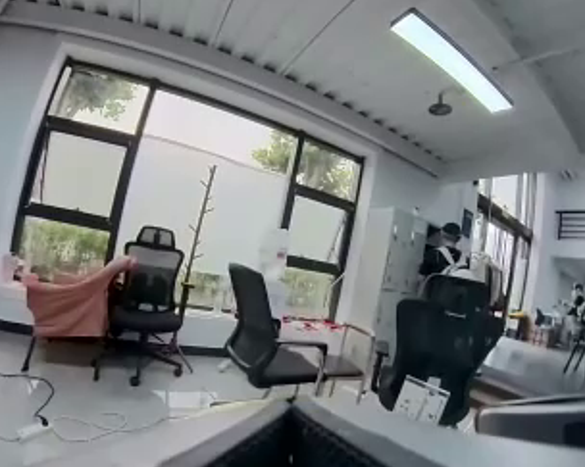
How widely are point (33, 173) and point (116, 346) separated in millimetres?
1805

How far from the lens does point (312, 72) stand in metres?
2.70

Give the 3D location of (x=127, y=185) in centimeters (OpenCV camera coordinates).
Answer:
(-156.6, -48.1, 254.0)

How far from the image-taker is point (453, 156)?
3729mm

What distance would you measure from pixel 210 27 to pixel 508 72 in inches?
99.91

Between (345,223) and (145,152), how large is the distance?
244.3 centimetres

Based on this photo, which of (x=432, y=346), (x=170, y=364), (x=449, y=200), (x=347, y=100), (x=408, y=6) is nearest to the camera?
(x=432, y=346)

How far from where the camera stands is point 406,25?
1493mm

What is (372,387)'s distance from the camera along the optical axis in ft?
5.20

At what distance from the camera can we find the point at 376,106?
3.06 metres

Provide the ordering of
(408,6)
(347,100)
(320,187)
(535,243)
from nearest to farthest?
(408,6) < (347,100) < (320,187) < (535,243)

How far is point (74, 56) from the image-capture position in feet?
7.31

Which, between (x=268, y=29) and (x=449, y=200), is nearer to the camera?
(x=268, y=29)

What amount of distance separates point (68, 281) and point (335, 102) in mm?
3121

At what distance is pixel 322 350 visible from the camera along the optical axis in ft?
4.93

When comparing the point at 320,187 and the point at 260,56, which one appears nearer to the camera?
the point at 260,56

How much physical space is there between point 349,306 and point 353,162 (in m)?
1.84

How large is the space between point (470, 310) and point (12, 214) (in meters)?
3.44

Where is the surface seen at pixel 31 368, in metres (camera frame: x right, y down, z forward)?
(-1.768, 0.886, 1.424)

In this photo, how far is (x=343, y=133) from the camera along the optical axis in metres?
3.29

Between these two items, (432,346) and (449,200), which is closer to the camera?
(432,346)

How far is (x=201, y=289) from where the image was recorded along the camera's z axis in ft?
9.41

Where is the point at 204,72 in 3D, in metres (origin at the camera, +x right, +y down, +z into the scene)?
(-0.840, -1.597, 2.603)
